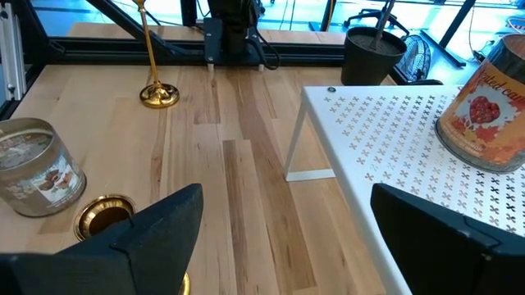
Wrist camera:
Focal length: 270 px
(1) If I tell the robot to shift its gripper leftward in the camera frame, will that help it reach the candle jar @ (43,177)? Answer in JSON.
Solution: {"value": "yes"}
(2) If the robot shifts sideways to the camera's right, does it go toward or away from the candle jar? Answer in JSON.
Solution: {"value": "away from"}
